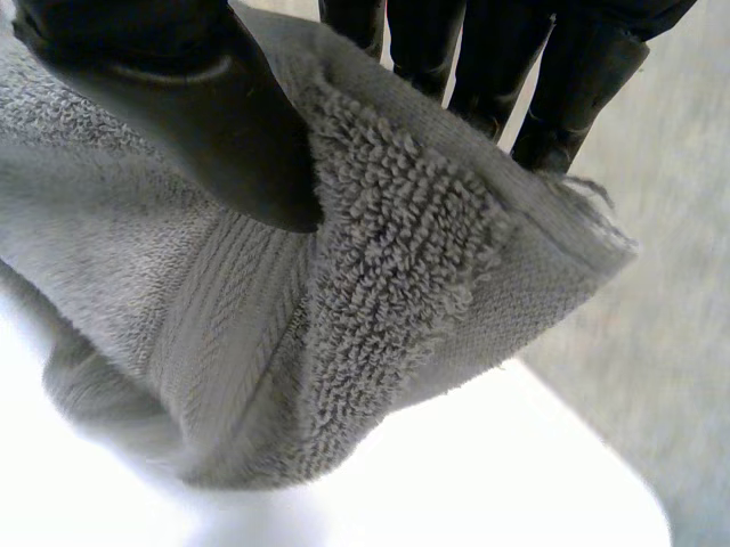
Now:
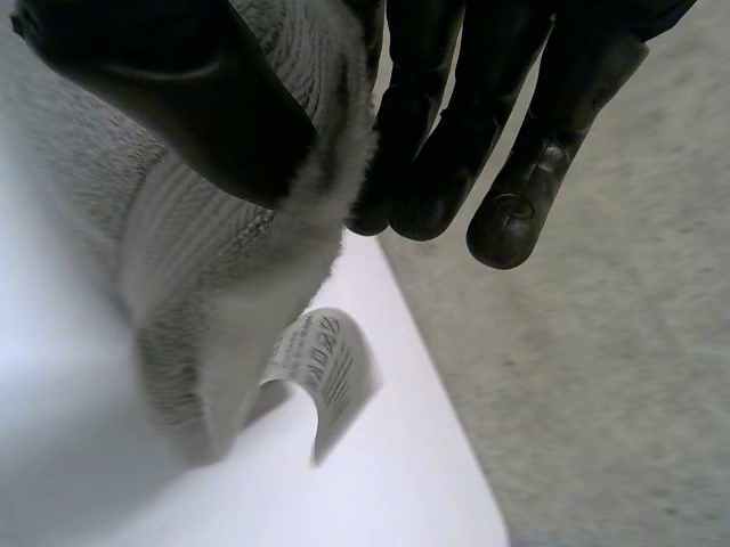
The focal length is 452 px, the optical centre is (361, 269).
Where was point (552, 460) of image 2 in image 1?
[669, 401]
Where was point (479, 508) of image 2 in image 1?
[614, 477]
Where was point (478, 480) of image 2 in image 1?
[600, 448]
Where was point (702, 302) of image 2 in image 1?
out of view
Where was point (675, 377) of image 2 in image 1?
out of view
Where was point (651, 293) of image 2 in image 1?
[700, 194]
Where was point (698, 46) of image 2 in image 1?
out of view
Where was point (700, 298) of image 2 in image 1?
out of view
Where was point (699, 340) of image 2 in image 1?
out of view
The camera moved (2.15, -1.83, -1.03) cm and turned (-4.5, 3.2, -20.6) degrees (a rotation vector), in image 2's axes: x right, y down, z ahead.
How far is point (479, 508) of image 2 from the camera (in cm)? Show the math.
In image 1: (614, 477)
Lens distortion: small
With the camera's turn undone = (614, 477) rotated by (4.5, -3.2, 20.6) degrees = (497, 497)
Disparity in x = 497 − 479 = 18 px
Pixels from centre = 497 − 361 = 136 px
Depth = (focal length × move right − pixels from centre × move ahead) / disparity = (452 × 2.15 − 136 × (-1.03)) / 18 = (971.8 − (-140.08)) / 18 = 1111.88 / 18 = 61.8 cm
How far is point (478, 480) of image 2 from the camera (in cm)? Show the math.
In image 1: (600, 448)
Lens distortion: small
With the camera's turn undone = (600, 448) rotated by (4.5, -3.2, 20.6) degrees = (495, 469)
Disparity in x = 495 − 478 = 17 px
Pixels from centre = 495 − 361 = 134 px
Depth = (focal length × move right − pixels from centre × move ahead) / disparity = (452 × 2.15 − 134 × (-1.03)) / 17 = (971.8 − (-138.02)) / 17 = 1109.82 / 17 = 65.3 cm
